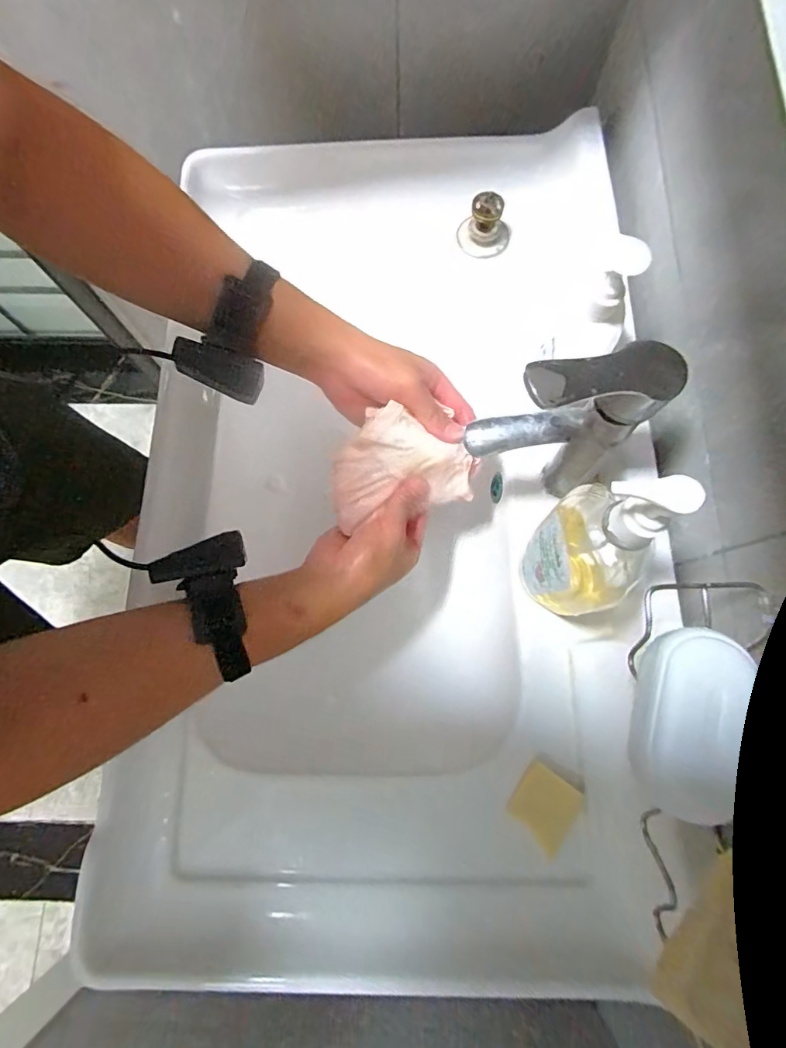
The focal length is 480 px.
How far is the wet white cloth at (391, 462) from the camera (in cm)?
42.3
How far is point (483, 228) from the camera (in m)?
0.505
